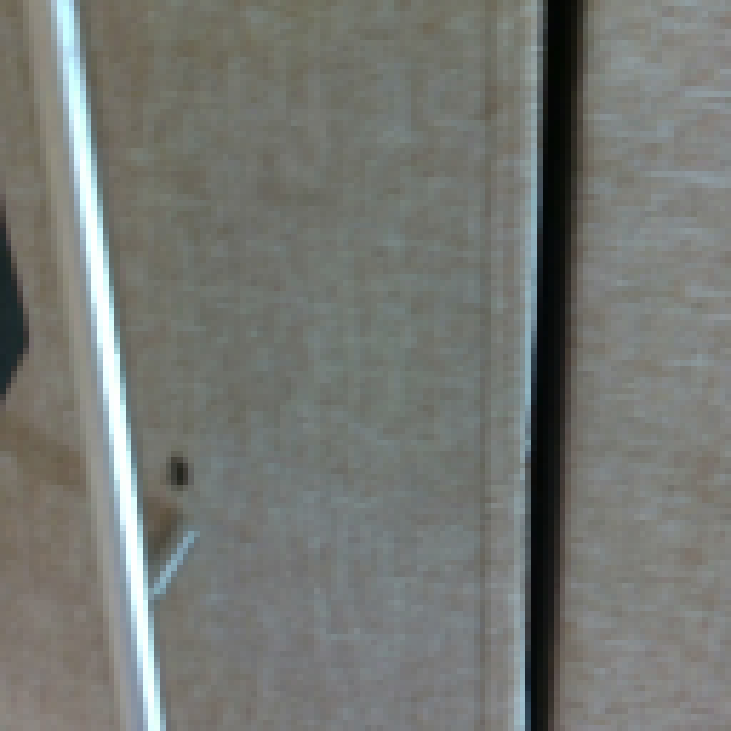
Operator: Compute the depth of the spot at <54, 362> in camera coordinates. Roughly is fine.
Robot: 8 inches
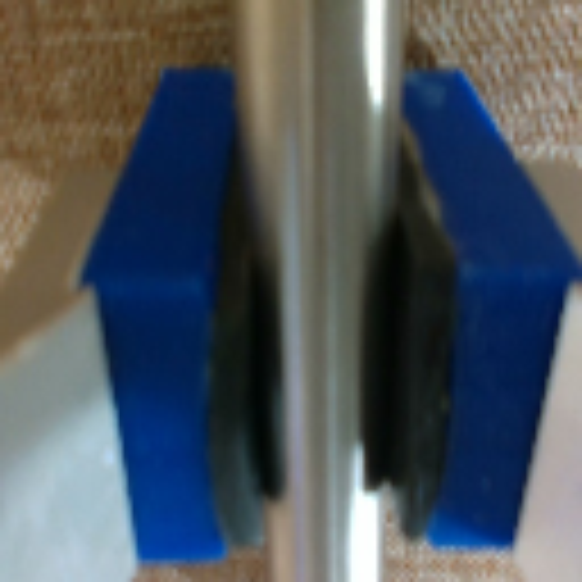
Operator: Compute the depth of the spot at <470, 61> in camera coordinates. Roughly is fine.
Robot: 12 inches
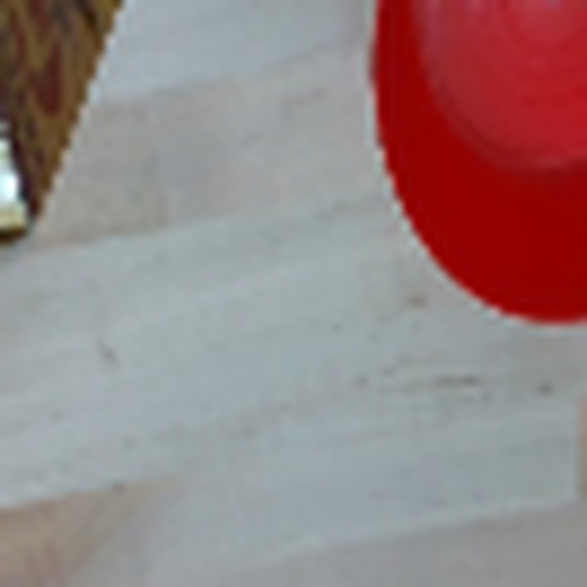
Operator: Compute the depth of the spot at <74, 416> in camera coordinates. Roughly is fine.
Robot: 14 inches
